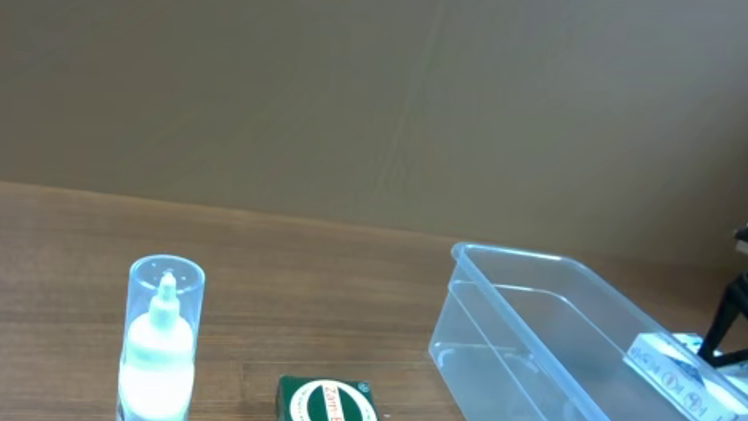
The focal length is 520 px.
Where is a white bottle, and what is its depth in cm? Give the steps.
Pixel: (168, 279)
Endpoints: (119, 397), (188, 404)
Apparent size = √((188 − 119)² + (404 − 397)²) = 69 px
Physical size ≈ 2.7 cm
Distance from the camera = focal length × physical size / apparent size = 520 × 2.7 / 69 = 20.3 cm
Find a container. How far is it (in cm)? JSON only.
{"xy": [566, 316], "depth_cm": 44.7}
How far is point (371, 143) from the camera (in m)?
0.60
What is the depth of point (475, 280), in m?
0.37
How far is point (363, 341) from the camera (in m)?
0.44
